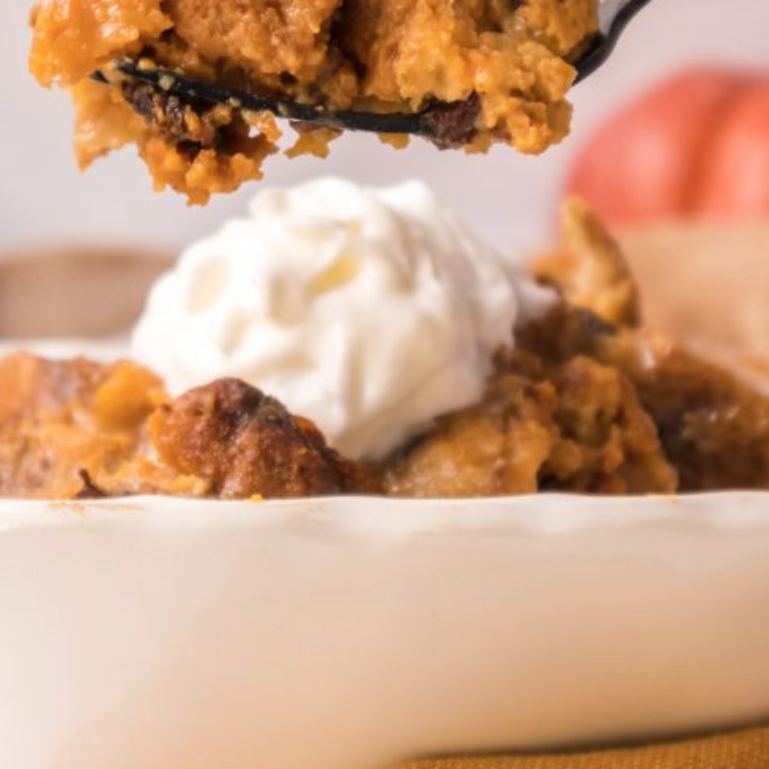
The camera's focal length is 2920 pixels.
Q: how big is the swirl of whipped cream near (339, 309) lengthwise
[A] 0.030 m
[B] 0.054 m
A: [B]
